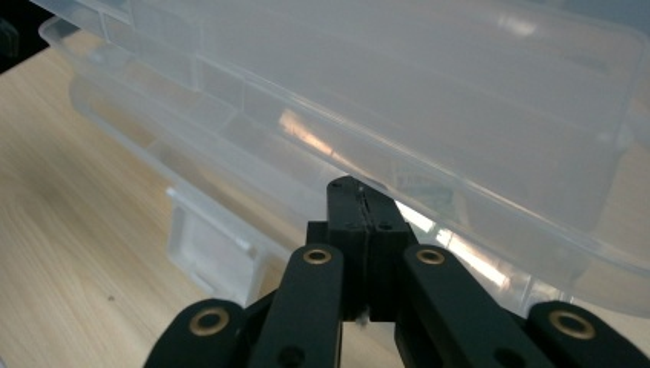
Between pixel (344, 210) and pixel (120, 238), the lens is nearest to pixel (344, 210).
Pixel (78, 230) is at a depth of 28.5 centimetres.
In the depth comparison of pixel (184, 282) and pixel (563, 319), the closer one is pixel (563, 319).
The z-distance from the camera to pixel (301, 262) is 7.5 centimetres.
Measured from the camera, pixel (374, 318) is 8.5 centimetres away.
